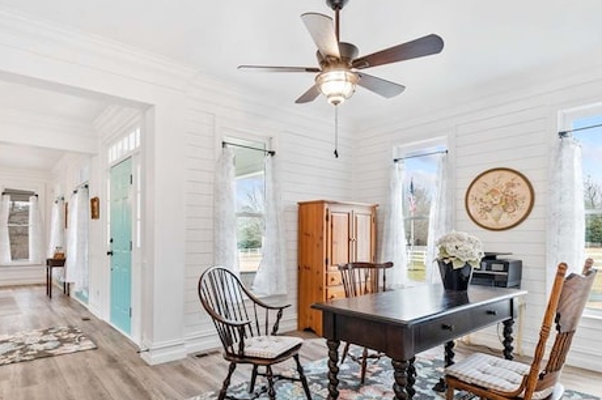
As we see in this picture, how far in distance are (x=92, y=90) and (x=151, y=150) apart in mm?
728

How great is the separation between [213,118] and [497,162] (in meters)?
3.21

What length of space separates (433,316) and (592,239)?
289 centimetres

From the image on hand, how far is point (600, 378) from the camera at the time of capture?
332 centimetres

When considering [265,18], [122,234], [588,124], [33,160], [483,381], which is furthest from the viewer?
[33,160]

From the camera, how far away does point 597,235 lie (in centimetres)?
375

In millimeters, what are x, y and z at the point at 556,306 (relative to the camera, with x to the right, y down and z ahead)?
(1169, 493, 1741)

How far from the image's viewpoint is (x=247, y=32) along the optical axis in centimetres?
331

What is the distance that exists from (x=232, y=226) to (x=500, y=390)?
9.90ft

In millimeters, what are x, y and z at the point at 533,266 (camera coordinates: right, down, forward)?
(2403, 696, 3968)

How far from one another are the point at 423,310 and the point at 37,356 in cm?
387

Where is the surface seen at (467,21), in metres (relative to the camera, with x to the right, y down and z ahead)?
(1.33, -1.42, 3.20)

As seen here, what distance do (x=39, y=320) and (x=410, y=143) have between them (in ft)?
18.8

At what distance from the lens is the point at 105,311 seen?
16.9 feet

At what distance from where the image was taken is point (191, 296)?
399 centimetres

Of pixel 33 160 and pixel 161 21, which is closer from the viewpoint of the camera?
pixel 161 21

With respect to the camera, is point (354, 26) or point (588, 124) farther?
point (588, 124)

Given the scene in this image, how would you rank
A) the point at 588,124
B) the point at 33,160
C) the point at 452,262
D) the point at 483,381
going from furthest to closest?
the point at 33,160, the point at 588,124, the point at 452,262, the point at 483,381

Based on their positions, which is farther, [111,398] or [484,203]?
[484,203]

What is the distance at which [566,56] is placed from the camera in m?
3.81

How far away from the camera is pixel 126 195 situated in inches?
182

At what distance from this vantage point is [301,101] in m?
3.15

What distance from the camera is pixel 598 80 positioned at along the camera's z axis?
376cm
